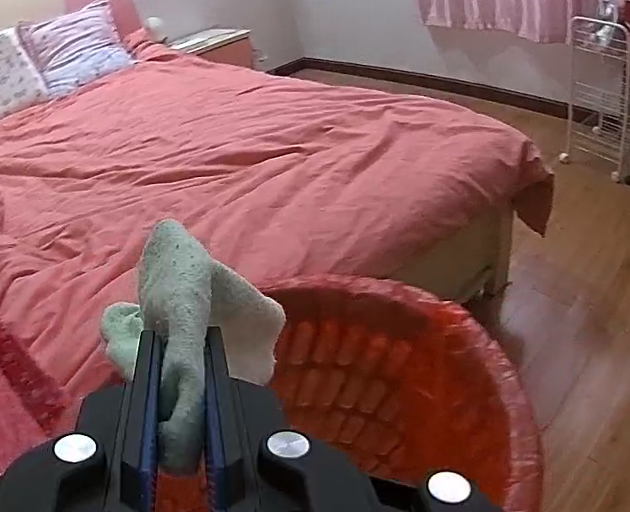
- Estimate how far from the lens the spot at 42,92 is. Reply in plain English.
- Around 181.2 centimeters.
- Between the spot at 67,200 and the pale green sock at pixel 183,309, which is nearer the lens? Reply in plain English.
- That would be the pale green sock at pixel 183,309.
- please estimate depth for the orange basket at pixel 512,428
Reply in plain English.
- Depth: 24.3 centimeters.
